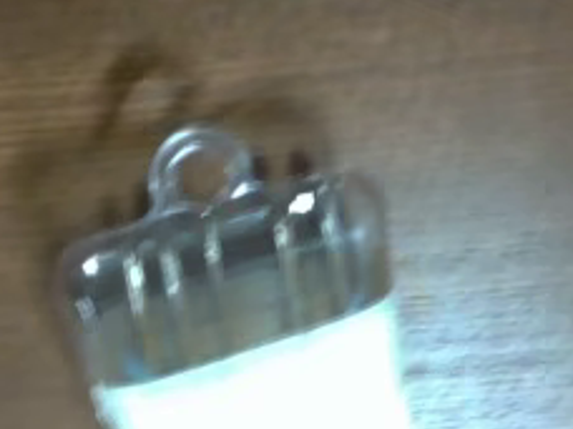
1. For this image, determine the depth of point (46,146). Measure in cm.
18.2cm
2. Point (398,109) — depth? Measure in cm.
19.6cm
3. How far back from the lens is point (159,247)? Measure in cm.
18.4cm
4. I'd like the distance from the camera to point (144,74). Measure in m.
0.182m
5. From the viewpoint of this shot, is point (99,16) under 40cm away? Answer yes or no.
Yes
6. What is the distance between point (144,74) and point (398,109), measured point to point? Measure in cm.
5.9cm
